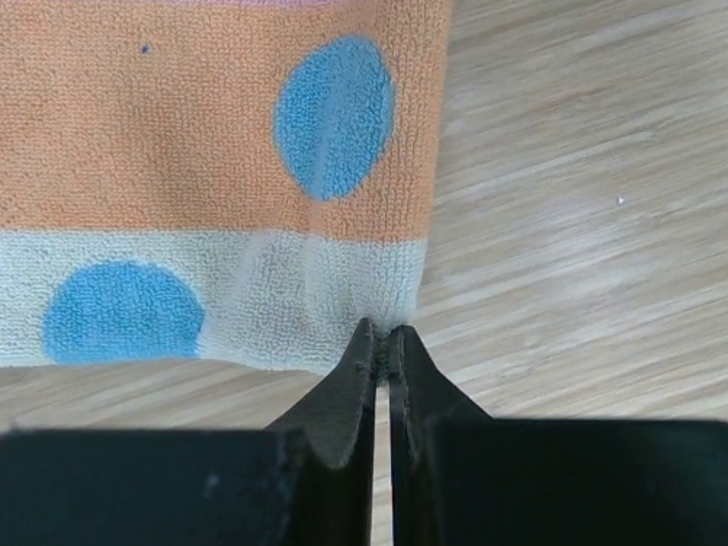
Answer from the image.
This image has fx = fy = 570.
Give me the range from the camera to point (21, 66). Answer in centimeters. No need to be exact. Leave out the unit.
16
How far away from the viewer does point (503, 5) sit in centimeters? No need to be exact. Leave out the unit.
17
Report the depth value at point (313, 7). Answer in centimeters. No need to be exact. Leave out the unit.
16
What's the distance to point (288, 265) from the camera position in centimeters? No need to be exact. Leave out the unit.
16
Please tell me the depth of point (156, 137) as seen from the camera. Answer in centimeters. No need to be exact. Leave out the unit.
16
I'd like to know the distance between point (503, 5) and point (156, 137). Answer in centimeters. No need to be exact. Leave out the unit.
11
